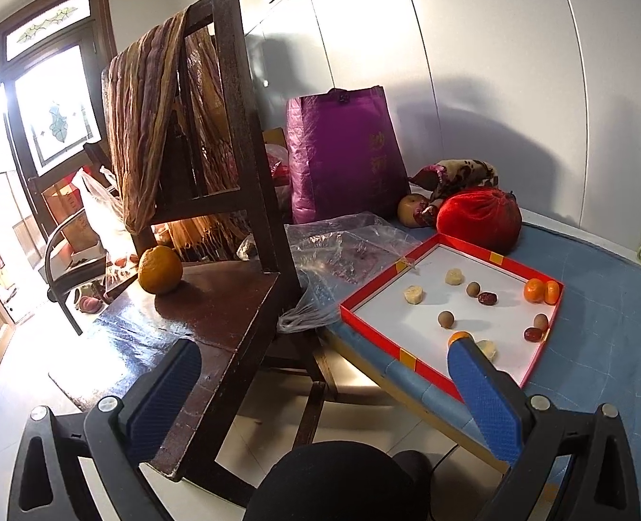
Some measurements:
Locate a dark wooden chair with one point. <224, 305>
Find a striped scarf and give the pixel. <149, 133>
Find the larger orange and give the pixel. <159, 271>
